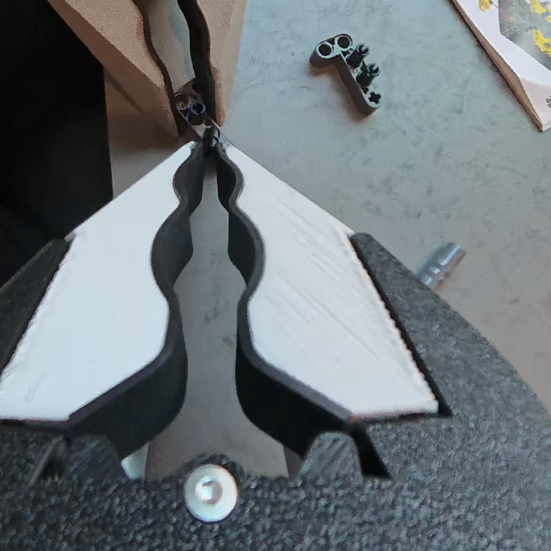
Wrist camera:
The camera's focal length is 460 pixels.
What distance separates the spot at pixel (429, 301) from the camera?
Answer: 0.089 metres
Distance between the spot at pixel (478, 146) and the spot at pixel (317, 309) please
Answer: 0.134 metres
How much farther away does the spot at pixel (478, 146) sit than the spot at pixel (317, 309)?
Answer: 0.099 metres
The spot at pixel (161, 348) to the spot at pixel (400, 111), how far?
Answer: 0.143 metres
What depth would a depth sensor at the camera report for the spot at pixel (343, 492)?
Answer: 0.058 metres
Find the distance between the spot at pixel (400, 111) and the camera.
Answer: 0.177 metres
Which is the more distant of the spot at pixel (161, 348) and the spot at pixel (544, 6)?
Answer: the spot at pixel (544, 6)
